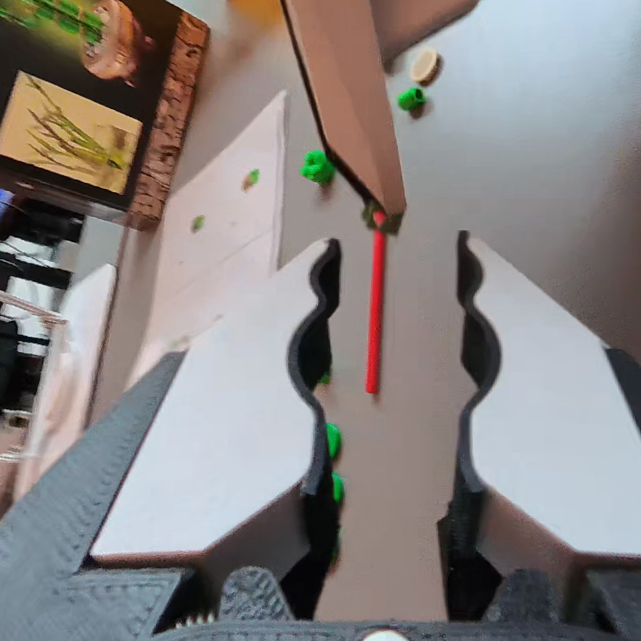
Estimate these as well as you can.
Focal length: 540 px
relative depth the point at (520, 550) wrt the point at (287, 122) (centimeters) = -27.0
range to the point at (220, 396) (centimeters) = 8.9
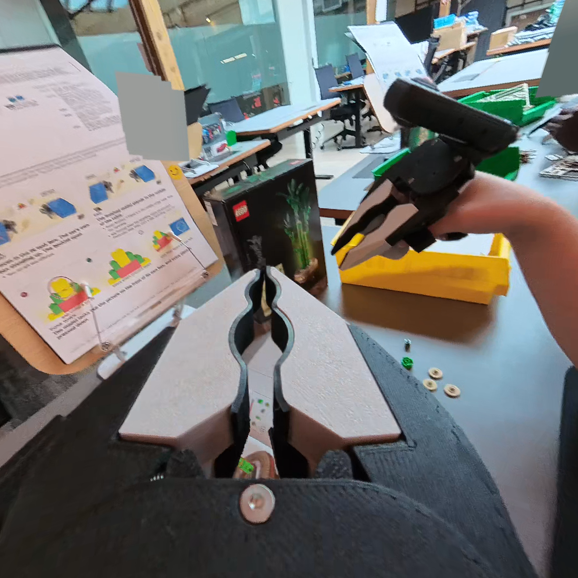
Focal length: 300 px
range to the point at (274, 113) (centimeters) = 309.9
